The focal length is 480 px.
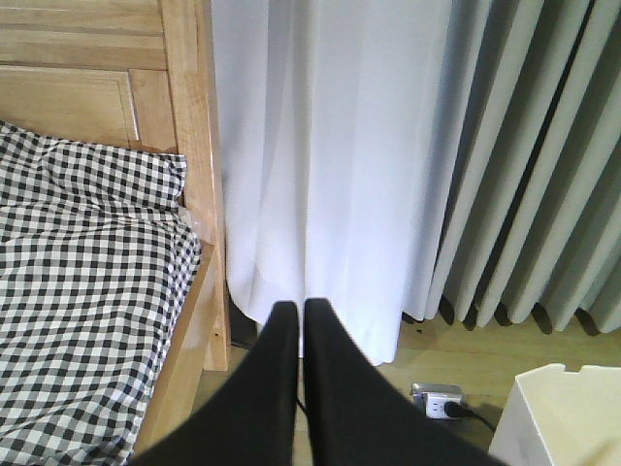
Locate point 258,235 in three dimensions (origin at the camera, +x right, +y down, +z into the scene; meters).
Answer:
(-0.086, 0.050, 1.027)

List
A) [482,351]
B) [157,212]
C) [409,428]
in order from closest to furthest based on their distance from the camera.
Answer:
[409,428] < [157,212] < [482,351]

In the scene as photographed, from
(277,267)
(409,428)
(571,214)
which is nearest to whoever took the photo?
(409,428)

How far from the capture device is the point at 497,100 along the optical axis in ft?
3.205

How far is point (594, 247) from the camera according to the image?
117.2cm

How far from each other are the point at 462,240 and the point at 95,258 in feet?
2.959

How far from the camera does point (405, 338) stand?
1323mm

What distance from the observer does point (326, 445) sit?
64 millimetres

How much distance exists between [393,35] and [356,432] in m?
0.859

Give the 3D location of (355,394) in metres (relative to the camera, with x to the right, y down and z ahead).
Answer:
(0.009, 0.028, 0.074)

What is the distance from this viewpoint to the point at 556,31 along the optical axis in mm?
912

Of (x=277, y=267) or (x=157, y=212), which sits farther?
(x=277, y=267)

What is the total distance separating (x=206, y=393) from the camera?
1.153 metres

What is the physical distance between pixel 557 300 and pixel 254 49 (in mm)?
1040

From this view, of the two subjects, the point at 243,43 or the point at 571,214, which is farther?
the point at 571,214

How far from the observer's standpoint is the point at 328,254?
102.0 centimetres

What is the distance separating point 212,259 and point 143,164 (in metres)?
0.228

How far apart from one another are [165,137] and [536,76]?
73.4 centimetres

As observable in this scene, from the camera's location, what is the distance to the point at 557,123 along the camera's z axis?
0.986 m

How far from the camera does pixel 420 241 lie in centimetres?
117.6

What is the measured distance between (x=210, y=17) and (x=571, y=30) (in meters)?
0.655

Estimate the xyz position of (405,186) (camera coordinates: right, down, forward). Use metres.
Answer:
(0.213, -0.050, 0.965)

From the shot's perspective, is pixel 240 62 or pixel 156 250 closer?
pixel 156 250
